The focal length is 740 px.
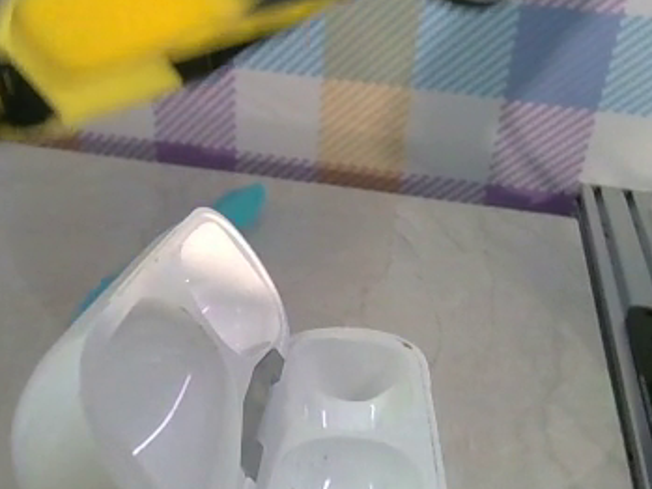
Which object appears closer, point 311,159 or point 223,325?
point 223,325

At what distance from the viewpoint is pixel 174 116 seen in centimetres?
77.9

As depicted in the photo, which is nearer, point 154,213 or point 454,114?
point 154,213

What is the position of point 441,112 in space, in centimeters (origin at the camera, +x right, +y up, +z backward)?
(11.3, 12.7, -72.2)

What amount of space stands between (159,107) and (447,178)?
0.31m

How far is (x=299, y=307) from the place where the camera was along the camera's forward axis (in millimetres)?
529

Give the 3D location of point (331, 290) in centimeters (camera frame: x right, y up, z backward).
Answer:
(0.4, -3.5, -54.9)

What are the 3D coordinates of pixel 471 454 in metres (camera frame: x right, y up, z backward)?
(0.084, -0.121, -0.415)

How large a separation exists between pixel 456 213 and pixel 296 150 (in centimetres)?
19.7

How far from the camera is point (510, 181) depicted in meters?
0.74

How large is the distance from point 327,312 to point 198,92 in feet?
1.11

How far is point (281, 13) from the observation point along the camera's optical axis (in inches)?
5.50

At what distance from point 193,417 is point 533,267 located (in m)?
0.56

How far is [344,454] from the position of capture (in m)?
0.07

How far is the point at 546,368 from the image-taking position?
19.07 inches

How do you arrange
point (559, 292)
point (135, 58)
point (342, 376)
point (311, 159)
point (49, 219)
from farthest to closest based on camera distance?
1. point (311, 159)
2. point (49, 219)
3. point (559, 292)
4. point (135, 58)
5. point (342, 376)

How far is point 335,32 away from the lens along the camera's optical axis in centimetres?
70.4

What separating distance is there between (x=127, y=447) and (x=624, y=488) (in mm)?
410

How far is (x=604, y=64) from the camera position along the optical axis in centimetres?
67.2

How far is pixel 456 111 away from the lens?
2.357ft

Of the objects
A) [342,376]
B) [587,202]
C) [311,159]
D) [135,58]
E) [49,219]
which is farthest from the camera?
[311,159]

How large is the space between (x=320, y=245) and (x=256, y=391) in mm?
523
